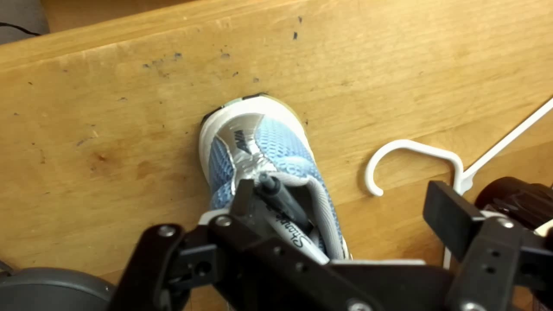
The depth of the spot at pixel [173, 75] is twenty-three centimetres.
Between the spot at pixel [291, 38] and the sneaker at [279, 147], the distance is ten centimetres.
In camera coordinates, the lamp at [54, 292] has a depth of twenty-five centimetres.
